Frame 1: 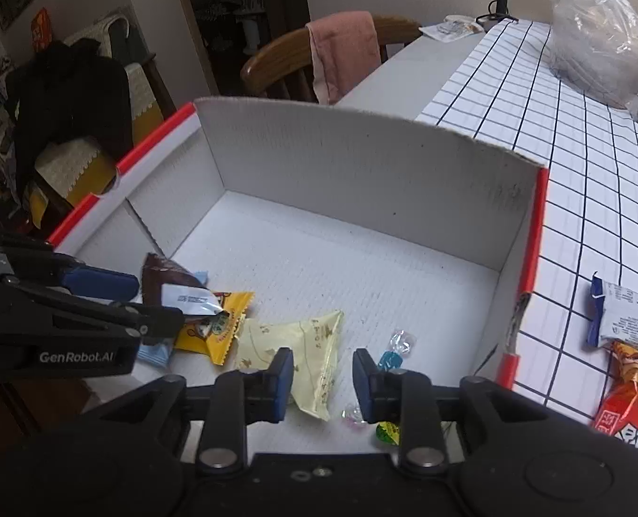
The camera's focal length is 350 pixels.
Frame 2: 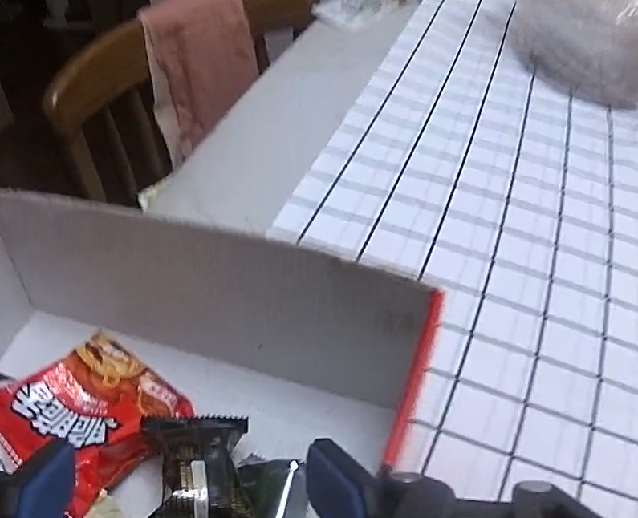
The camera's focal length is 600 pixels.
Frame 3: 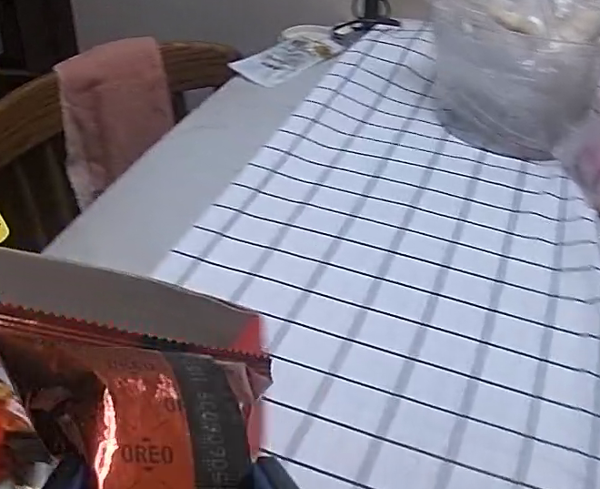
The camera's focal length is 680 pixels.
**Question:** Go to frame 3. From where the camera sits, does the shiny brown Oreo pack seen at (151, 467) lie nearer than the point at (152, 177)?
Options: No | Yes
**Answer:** Yes

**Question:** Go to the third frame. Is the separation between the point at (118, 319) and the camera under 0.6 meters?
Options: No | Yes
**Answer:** Yes

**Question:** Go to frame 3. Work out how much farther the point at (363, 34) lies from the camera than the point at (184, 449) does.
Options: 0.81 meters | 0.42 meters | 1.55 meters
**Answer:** 0.81 meters

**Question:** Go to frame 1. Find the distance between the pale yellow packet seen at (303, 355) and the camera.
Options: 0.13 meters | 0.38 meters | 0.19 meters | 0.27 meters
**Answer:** 0.19 meters

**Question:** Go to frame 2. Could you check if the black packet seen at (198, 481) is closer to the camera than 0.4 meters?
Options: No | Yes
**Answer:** Yes

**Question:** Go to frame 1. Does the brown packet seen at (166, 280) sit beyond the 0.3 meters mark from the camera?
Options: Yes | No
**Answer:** No

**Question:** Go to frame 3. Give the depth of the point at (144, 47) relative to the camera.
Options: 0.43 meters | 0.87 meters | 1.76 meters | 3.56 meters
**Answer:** 0.87 meters

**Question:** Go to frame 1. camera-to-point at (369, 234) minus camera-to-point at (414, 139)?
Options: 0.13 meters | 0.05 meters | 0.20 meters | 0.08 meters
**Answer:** 0.08 meters

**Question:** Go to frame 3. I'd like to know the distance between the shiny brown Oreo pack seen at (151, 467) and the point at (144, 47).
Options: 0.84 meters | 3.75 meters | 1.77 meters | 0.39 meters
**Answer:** 0.84 meters

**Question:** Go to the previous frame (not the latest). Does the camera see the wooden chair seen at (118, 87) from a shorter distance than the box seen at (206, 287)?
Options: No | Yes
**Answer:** No

